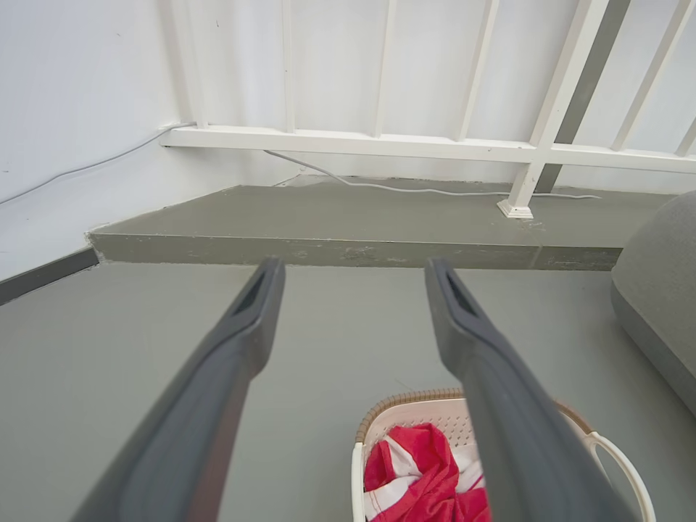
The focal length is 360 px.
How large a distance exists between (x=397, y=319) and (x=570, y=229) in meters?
0.534

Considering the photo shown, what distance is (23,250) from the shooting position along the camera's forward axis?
0.651m

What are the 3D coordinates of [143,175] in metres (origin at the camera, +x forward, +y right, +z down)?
(0.750, -0.445, -0.186)

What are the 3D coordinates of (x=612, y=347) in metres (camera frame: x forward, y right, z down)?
(0.683, 0.510, 0.168)

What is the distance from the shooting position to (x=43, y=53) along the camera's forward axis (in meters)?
0.528

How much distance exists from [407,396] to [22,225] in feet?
2.446

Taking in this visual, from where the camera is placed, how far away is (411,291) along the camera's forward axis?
771 mm

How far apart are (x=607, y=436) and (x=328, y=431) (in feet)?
1.408

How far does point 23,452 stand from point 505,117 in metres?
1.249

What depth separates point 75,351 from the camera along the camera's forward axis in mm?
594

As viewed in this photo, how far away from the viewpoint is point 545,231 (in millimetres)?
868

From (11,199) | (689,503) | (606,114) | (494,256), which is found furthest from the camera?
(606,114)

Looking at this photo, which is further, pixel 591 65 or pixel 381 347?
pixel 591 65

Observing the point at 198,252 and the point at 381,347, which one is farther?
the point at 198,252

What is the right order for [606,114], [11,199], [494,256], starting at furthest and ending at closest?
[606,114], [494,256], [11,199]

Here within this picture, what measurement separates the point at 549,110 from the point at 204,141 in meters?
0.755

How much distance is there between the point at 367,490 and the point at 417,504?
5.7cm

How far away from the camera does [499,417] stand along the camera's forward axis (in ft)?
0.213

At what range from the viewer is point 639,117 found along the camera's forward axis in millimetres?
784

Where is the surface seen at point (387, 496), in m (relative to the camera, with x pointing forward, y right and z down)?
(0.384, 0.042, 0.253)

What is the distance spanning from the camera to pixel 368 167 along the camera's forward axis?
1.059m

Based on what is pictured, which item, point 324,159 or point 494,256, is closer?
point 494,256

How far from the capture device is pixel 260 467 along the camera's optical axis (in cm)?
47.9
